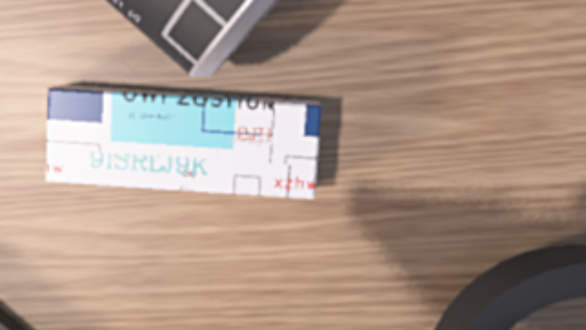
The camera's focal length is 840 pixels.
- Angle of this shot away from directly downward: 9°
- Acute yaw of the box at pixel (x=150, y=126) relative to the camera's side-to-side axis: 4°
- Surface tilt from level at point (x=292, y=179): 0°
